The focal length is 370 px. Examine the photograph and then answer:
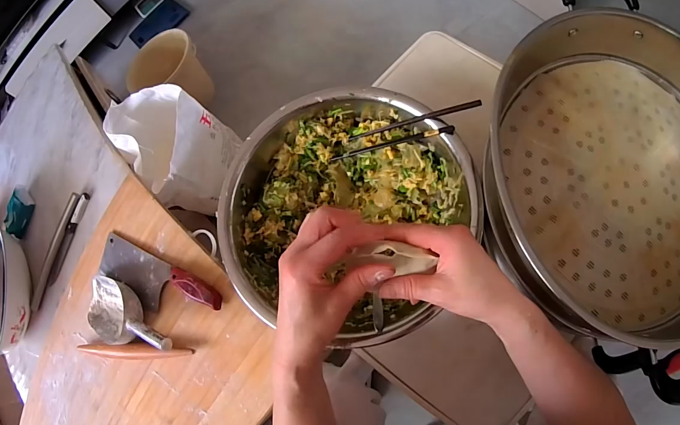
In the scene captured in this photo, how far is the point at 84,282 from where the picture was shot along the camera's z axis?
1.985 ft

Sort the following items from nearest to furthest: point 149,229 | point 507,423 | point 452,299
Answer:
1. point 452,299
2. point 507,423
3. point 149,229

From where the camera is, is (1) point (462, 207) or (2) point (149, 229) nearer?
(1) point (462, 207)

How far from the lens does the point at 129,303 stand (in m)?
0.507

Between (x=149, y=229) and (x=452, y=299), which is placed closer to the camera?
(x=452, y=299)

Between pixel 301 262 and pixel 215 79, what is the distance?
3.774ft

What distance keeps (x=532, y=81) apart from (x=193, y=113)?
0.607 metres

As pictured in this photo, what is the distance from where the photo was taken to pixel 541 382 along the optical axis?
10.81 inches

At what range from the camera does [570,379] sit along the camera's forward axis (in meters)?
0.254

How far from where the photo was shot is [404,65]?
0.591 metres

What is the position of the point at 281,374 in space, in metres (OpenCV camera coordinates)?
(-0.053, 0.142, 0.301)

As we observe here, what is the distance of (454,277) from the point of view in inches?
11.52

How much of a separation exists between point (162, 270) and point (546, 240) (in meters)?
0.555

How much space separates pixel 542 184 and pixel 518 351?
17.1 centimetres

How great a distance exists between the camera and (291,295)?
0.290 meters

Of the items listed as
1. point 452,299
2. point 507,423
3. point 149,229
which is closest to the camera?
point 452,299

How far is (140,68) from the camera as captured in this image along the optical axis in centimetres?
109.4

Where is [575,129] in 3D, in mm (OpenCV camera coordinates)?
(260, -92, 341)

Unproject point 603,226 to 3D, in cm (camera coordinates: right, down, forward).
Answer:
(27.0, 1.5, 30.9)

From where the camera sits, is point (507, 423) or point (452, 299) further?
point (507, 423)

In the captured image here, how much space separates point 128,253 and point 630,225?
74.7 centimetres

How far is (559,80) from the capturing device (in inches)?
13.92

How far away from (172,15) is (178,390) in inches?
60.73
